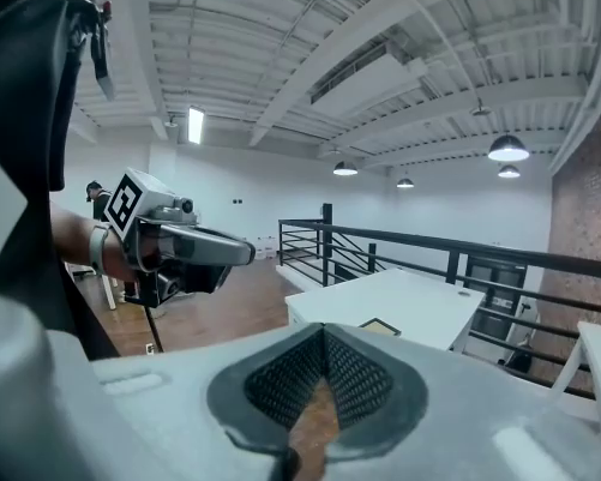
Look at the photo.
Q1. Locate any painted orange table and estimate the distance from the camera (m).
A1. I can't see the painted orange table here.

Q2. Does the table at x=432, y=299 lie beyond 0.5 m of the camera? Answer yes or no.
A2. Yes

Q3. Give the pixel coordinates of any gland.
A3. The camera can't see the gland from here.

